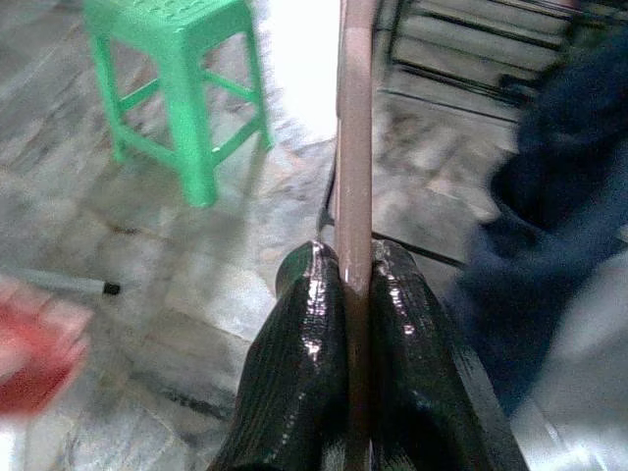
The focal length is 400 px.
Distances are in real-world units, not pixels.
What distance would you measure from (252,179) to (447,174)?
1.727ft

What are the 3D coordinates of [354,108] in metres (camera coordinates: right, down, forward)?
(0.010, -0.030, 0.095)

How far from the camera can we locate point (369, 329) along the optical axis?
0.245 feet

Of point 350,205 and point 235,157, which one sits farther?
point 235,157

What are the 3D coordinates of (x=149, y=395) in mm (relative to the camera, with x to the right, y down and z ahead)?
(-289, 286, 696)

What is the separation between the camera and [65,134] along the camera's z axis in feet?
3.34

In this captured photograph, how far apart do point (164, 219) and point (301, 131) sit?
0.45 m

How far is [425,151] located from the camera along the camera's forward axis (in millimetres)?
1133

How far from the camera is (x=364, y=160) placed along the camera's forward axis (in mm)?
91

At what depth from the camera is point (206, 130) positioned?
0.82 m

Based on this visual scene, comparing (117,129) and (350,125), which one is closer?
(350,125)

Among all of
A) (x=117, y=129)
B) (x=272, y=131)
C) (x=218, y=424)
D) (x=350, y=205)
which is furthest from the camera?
(x=272, y=131)

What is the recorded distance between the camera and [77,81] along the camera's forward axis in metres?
1.14

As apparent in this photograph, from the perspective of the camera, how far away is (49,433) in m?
0.66

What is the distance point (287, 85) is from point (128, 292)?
2.556ft

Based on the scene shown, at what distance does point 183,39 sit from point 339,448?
744 millimetres

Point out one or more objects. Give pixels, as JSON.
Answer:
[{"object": "pink hanger", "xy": [353, 127]}]

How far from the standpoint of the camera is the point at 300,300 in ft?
0.22
